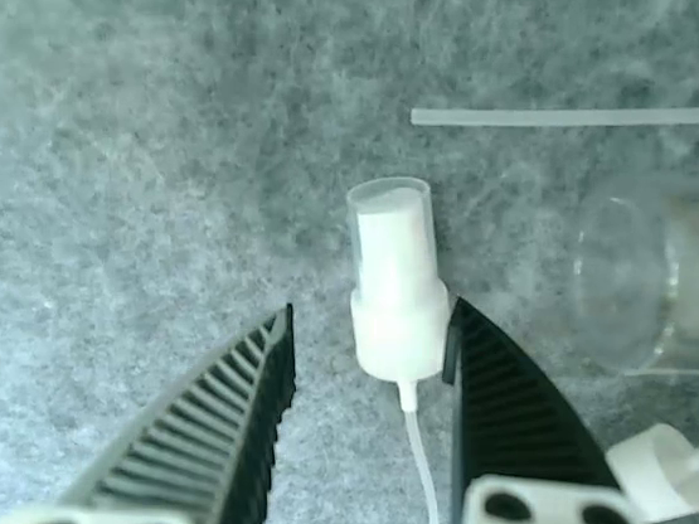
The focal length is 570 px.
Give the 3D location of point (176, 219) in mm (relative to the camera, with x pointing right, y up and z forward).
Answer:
(-37, 9, 123)

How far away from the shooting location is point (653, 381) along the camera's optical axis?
0.156 meters

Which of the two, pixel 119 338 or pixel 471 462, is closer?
pixel 471 462

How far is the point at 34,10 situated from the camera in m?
0.102

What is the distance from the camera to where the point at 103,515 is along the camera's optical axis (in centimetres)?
7.4

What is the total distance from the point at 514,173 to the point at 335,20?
0.160 feet

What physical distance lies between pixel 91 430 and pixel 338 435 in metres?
0.065

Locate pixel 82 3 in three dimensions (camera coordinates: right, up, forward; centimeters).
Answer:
(-4.7, 4.6, 10.2)

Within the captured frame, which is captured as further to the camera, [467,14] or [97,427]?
[97,427]

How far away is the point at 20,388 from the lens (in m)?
0.142

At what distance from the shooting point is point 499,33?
0.109 meters

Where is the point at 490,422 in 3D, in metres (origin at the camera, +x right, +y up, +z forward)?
(0.023, -0.026, 0.093)

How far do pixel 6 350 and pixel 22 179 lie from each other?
1.80 inches

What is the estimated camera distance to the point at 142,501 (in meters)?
0.080

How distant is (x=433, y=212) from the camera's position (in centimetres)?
12.6

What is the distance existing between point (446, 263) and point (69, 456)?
11.4 cm

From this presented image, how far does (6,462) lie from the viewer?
155 millimetres

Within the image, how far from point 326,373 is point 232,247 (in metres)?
0.043

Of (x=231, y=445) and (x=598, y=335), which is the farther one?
(x=598, y=335)

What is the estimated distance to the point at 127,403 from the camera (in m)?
0.147

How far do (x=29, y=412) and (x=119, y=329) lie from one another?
3.7cm
